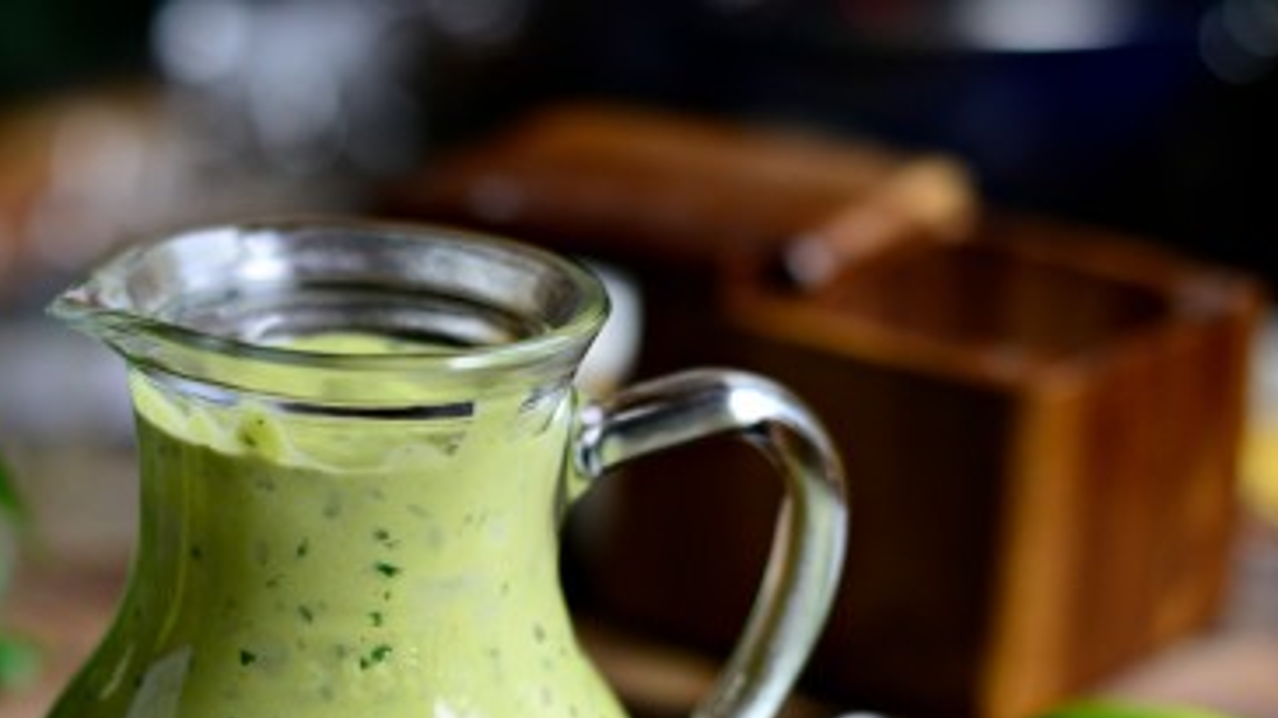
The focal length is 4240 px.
### Find the depth of the wooden box.
61.2 cm

### Looking at this photo, is the pitcher handle farther from the camera than pixel <726, 558>?
nope

### How far back from the lens is pixel <477, 299>?
50.5 cm

### Work out how far pixel <173, 446> is from the camera's viewpoint.
48.1 cm

### Could you estimate how far pixel <596, 232> is from the camera?
65.2 cm

